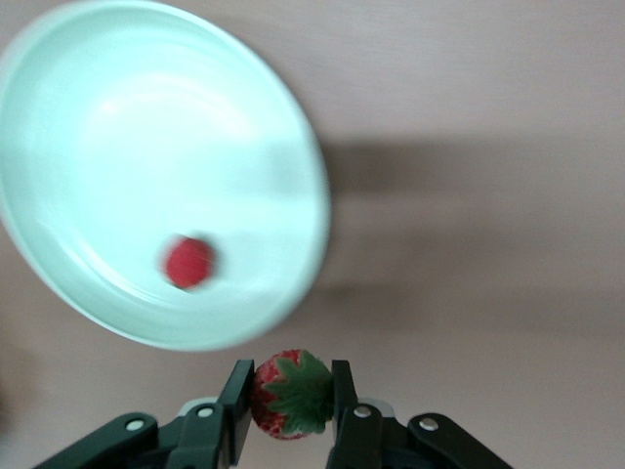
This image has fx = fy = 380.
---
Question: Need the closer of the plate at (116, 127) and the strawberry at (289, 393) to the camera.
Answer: Should be the strawberry.

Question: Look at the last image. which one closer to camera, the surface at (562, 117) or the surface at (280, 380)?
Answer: The surface at (280, 380) is closest.

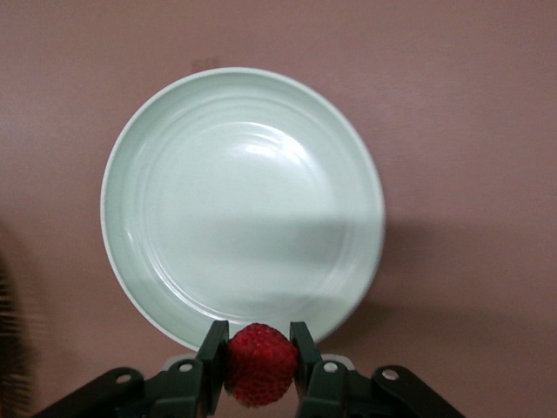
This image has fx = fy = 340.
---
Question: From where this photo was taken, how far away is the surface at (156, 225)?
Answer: The depth is 25.0cm.

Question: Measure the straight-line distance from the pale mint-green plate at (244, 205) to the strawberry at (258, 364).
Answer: Roughly 12.8cm in a straight line.

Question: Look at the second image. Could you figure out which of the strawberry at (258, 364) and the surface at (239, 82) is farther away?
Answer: The surface at (239, 82) is the more distant one.

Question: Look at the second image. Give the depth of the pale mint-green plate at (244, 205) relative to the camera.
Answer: About 24.1cm from the camera.

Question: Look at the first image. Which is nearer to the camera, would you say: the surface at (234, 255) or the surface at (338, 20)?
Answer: The surface at (338, 20) is closer to the camera.

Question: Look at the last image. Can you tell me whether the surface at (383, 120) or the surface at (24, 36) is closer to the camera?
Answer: The surface at (383, 120) is nearer the lens.

